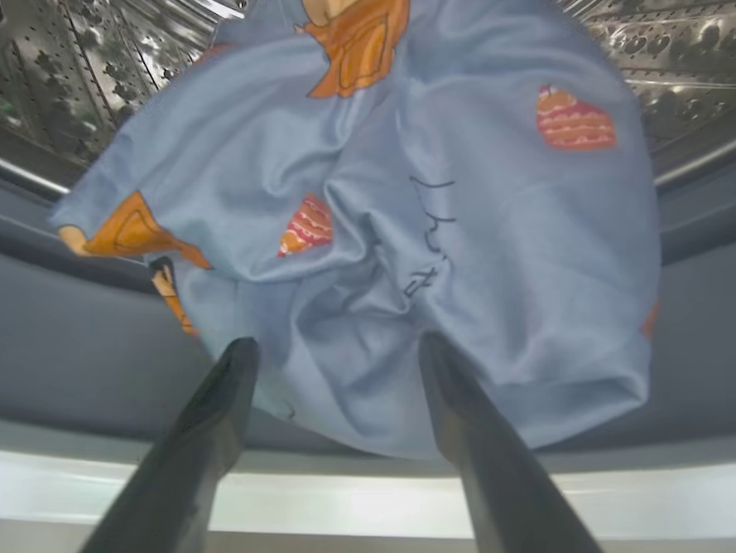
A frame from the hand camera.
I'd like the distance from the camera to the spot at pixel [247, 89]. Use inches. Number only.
4.6
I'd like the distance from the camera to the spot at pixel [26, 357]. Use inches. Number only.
4.5
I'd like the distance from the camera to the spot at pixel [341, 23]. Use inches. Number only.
4.7
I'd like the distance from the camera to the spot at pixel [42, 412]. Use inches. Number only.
4.3
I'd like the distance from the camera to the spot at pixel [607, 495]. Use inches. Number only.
6.9
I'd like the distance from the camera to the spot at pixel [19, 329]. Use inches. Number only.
4.7
